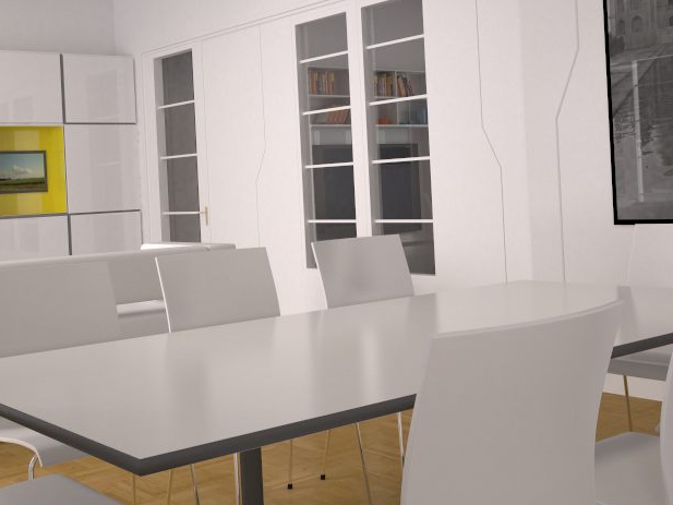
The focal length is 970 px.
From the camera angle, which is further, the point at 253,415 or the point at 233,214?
the point at 233,214

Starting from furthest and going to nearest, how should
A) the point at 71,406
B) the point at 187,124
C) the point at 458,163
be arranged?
the point at 187,124
the point at 458,163
the point at 71,406

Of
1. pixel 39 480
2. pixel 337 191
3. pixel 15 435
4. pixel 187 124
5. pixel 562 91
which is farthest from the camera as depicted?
pixel 187 124

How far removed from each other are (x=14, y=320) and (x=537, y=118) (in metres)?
3.25

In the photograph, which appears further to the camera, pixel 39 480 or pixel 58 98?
pixel 58 98

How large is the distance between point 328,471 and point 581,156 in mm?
2245

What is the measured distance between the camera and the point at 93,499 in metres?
2.19

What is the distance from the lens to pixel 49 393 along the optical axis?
2148mm

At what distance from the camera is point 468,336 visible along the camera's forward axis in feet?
4.72

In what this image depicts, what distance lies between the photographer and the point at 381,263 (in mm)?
4073

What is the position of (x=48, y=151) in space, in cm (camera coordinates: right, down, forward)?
(-270, -95, 895)

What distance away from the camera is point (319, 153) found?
7168mm

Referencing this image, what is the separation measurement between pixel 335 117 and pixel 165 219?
8.71 feet

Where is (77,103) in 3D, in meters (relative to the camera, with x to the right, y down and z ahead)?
(-2.39, -1.38, 8.81)

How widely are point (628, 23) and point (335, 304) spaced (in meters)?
2.22

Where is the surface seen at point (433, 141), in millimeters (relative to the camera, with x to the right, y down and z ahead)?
(623, -715, 6186)

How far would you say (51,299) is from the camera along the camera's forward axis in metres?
3.17

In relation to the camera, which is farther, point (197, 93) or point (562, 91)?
point (197, 93)

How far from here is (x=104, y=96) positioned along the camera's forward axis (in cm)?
897

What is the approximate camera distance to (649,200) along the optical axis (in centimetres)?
482

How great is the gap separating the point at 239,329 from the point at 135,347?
1.19 ft

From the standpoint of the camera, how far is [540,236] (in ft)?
17.7

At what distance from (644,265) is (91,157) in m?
6.20
